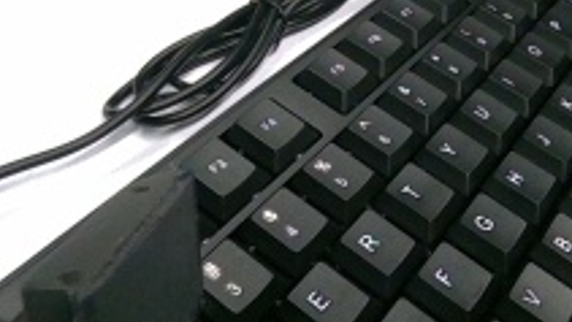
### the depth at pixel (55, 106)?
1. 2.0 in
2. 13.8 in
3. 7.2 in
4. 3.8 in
3. 7.2 in

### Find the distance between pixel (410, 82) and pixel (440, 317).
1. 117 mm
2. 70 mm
2. 70 mm

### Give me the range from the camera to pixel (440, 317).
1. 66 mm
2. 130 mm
2. 130 mm

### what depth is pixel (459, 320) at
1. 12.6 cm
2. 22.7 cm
1. 12.6 cm

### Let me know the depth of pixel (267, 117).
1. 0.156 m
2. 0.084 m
1. 0.156 m

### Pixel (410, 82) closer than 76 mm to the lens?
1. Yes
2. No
2. No

